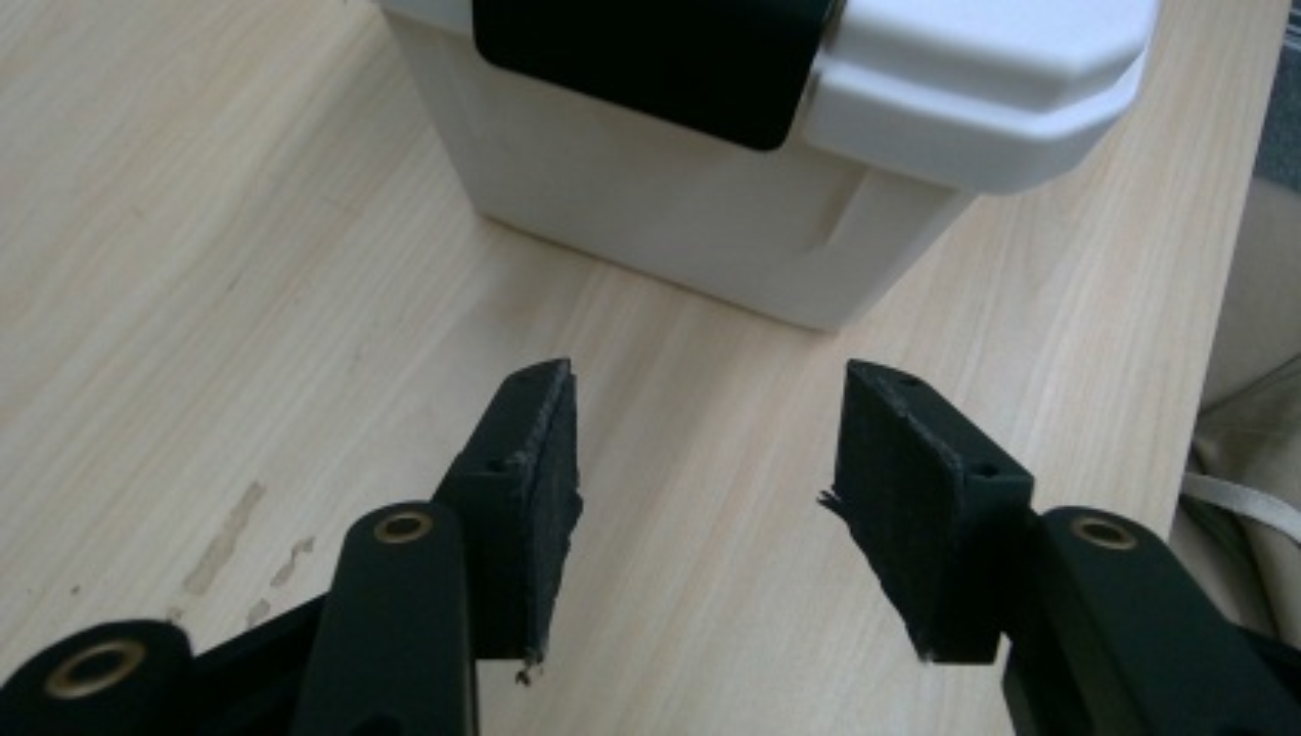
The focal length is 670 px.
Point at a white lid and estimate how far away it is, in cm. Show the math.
Location: (968, 90)
Edge pixels: (811, 96), (1133, 96)
Size in pixels = 1133 - 811 = 322 px
Actual size ≈ 6.0 cm
Depth = focal length · actual size / size in pixels = 670 · 6.0 / 322 = 12.5 cm
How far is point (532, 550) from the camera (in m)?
0.074
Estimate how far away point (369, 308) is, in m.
0.250
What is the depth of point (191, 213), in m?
0.262
